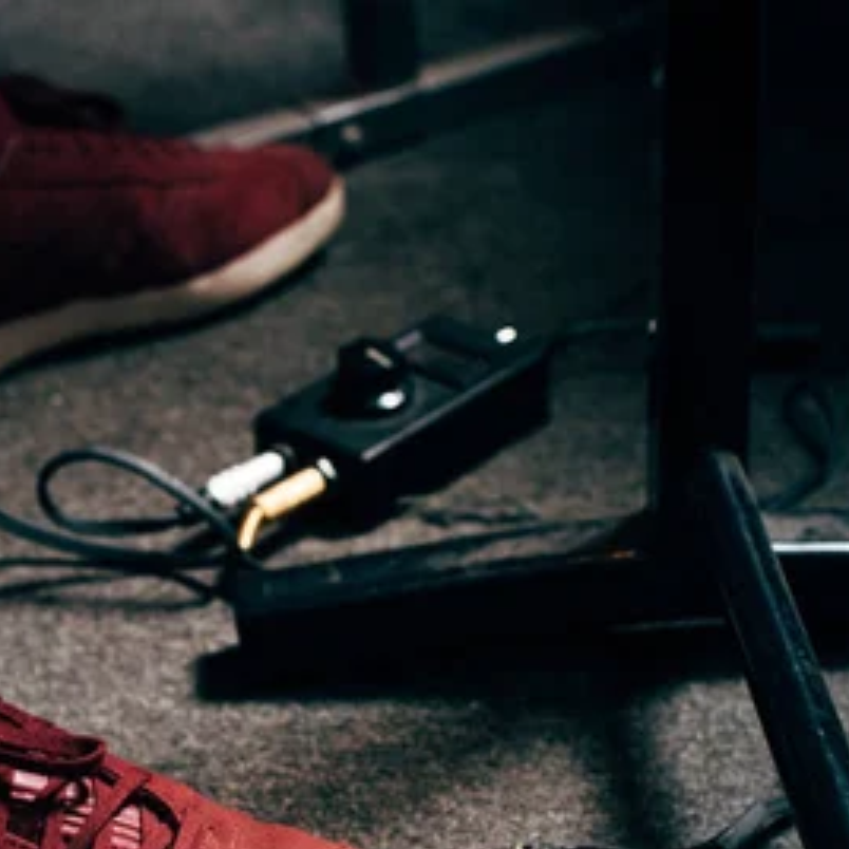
i need the depth for pixel x=426, y=413
Give it in cm. Roughly 97.1 centimeters.
Which object has the greater depth, pixel x=470, y=416 or pixel x=1, y=806? Pixel x=470, y=416.
Need depth of the black power supply with knob at x=410, y=413 from the camera. Give it in cm. Roughly 97.2 centimeters.
Could you estimate how far pixel x=578, y=568 is from the camera (cm)? Roughly 86.4 centimeters.
Now find how far pixel x=1, y=806 is from the black power supply with knob at x=410, y=413. Give it in cm. Roughly 31.1 centimeters.
